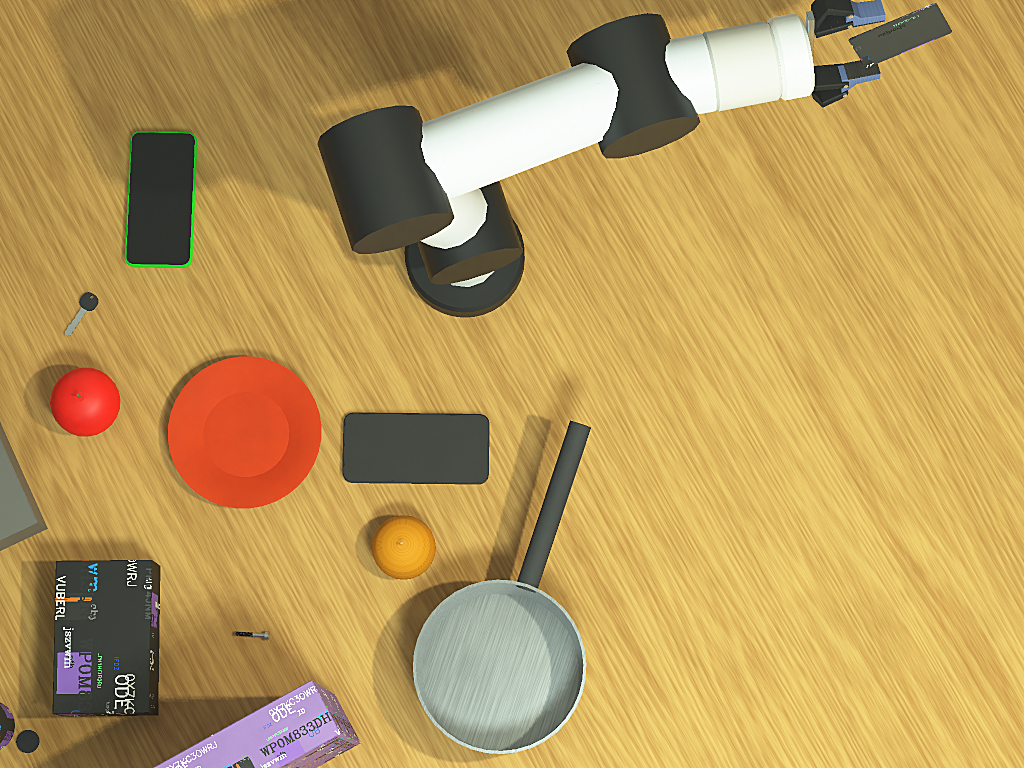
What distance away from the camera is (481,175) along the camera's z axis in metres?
2.208

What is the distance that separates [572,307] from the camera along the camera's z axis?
2599 millimetres

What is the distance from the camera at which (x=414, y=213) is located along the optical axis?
7.067 ft

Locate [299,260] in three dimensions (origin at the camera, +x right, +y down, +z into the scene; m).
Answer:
(-0.222, -0.129, 2.610)

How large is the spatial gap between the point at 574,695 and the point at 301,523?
0.330 metres

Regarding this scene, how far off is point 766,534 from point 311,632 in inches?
18.74

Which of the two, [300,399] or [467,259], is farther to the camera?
[300,399]

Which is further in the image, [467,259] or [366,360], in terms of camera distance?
[366,360]

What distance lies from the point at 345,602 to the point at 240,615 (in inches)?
4.25

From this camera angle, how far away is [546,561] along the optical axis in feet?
8.078

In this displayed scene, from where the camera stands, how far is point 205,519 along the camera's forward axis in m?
2.563

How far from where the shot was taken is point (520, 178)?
262.3 cm

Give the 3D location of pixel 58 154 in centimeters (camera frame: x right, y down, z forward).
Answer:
(-47.9, -24.2, 263.1)

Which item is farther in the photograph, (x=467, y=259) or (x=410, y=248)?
(x=410, y=248)

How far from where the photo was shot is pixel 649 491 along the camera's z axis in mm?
2565

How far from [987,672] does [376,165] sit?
0.854 meters

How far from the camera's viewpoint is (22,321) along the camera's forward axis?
8.532ft

